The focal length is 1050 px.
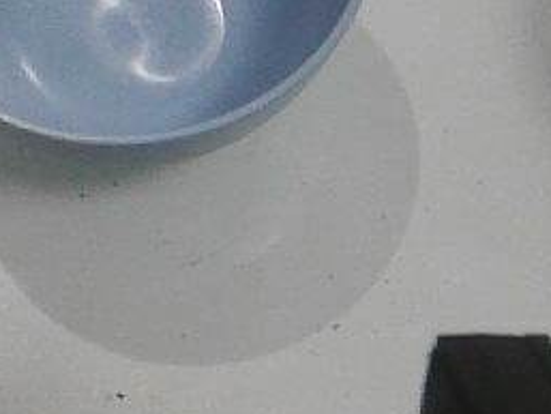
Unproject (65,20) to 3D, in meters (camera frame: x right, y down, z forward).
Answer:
(-0.068, -0.060, 0.333)

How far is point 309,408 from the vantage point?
0.291 meters

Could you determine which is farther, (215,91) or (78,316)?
(215,91)

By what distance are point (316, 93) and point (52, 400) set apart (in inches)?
4.85

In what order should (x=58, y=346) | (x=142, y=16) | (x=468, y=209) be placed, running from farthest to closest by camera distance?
(x=142, y=16) → (x=468, y=209) → (x=58, y=346)

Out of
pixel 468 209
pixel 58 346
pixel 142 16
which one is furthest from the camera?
pixel 142 16

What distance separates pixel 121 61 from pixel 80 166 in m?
0.039

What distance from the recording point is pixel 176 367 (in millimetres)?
294

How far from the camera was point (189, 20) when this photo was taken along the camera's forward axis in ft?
1.109

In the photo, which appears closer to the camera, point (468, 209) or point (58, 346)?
point (58, 346)

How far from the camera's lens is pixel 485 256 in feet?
1.020

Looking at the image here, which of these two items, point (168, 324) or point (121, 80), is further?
point (121, 80)

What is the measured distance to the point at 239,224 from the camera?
312 millimetres

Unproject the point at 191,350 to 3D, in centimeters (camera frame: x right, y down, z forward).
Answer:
(-2.4, 4.0, 29.6)

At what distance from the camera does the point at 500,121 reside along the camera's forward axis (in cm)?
32.8

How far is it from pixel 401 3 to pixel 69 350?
15.4 cm

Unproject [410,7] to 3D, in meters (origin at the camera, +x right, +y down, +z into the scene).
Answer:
(0.043, -0.065, 0.344)

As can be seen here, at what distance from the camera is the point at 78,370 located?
11.50 inches

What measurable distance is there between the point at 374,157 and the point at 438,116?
25 mm

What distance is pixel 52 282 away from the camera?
0.990ft

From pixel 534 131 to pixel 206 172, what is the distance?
0.100m

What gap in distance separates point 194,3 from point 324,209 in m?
0.083

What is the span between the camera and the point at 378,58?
1.103 ft
